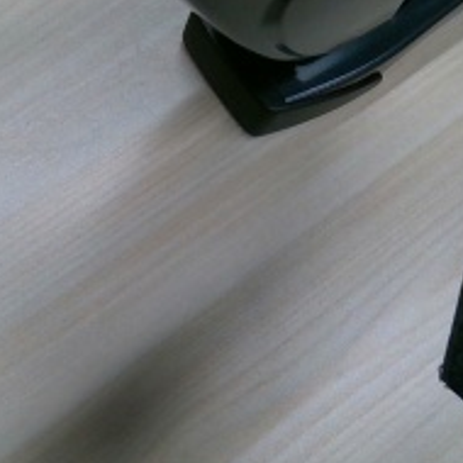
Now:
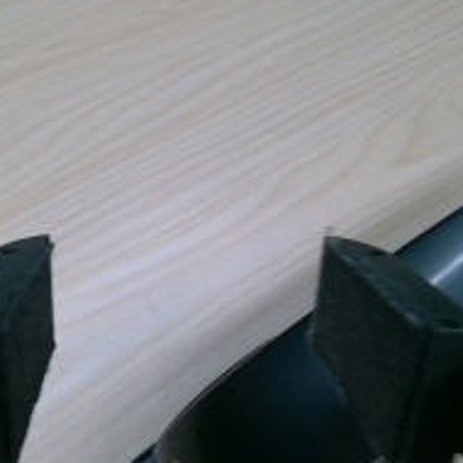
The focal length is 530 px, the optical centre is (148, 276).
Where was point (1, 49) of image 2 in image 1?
out of view
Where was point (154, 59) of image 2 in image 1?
out of view
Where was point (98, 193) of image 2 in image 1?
out of view
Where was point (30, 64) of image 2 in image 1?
out of view
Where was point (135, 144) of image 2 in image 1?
out of view
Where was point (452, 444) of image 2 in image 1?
on the gripper
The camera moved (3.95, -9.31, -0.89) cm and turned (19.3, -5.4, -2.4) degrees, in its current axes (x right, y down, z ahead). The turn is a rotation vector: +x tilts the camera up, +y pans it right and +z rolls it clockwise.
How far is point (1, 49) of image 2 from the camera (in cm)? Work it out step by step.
Same point in image 1: out of view, so can't triangulate
Estimated depth ≈ 33.0 cm
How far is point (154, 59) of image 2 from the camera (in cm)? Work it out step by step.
Same point in image 1: out of view, so can't triangulate
Estimated depth ≈ 32.7 cm
